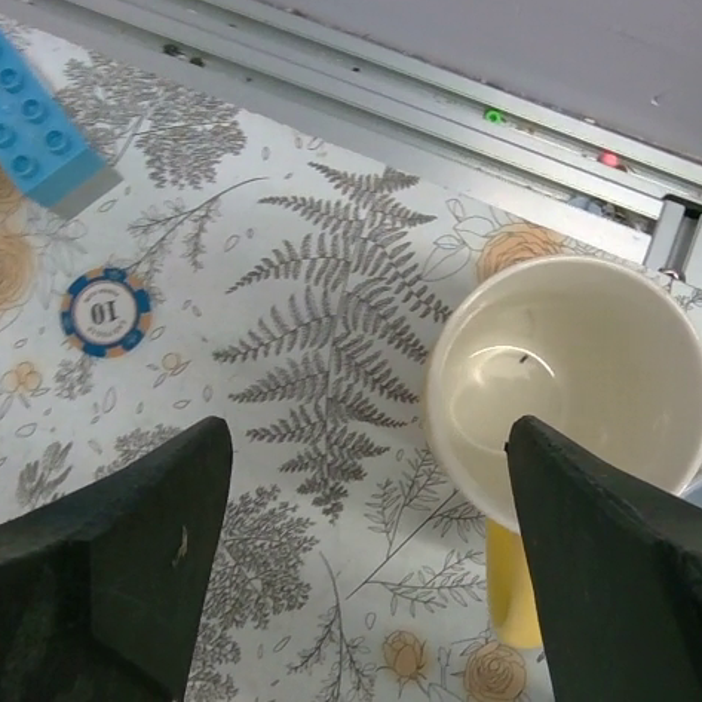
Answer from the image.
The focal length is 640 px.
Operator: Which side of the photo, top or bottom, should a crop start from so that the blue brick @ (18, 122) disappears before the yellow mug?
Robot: Top.
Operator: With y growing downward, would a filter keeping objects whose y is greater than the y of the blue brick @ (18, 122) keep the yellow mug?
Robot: Yes.
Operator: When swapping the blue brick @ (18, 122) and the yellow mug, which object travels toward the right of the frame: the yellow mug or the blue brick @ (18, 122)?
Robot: The blue brick.
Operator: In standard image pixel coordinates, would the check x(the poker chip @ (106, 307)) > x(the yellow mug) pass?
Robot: No.
